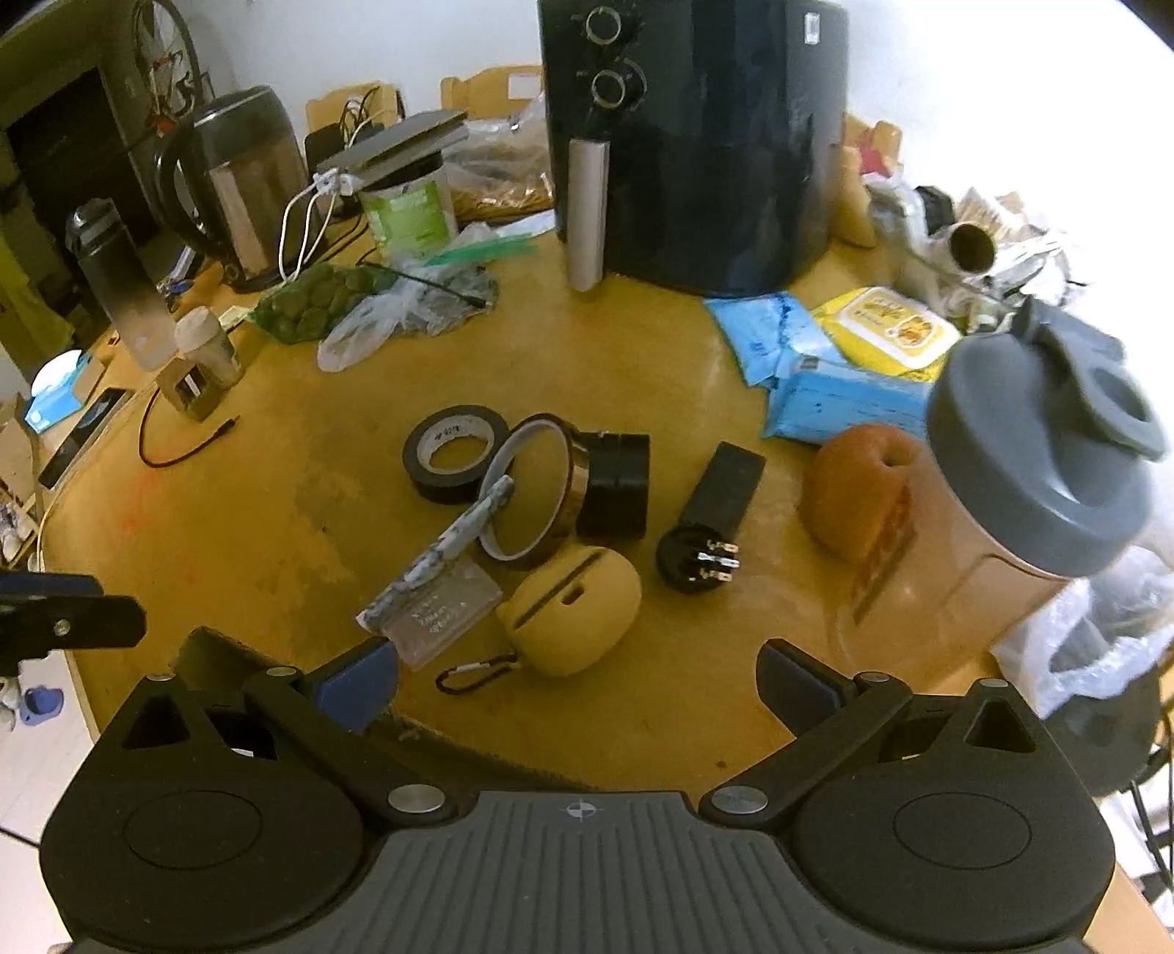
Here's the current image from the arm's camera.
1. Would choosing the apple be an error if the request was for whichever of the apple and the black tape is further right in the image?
no
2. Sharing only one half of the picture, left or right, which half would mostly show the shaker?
right
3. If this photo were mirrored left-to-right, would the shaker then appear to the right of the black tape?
no
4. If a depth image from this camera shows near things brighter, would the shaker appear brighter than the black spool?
yes
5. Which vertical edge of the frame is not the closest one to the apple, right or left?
left
